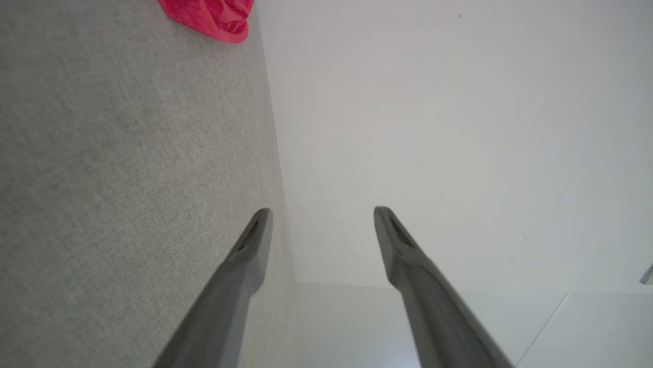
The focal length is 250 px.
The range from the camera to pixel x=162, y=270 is 16.5 centimeters.
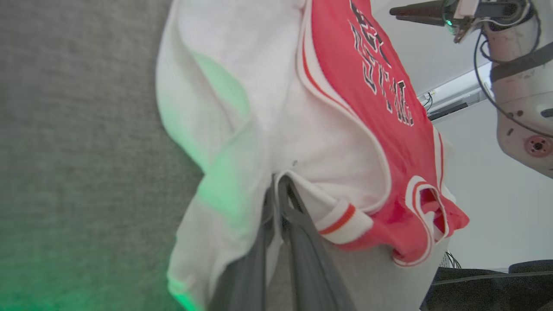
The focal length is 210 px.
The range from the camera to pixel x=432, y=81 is 118.9 centimeters.
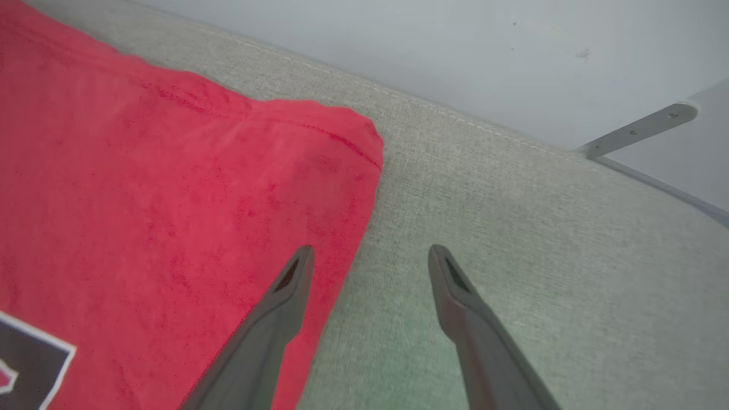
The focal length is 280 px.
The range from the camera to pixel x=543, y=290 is 16.9 centimeters.
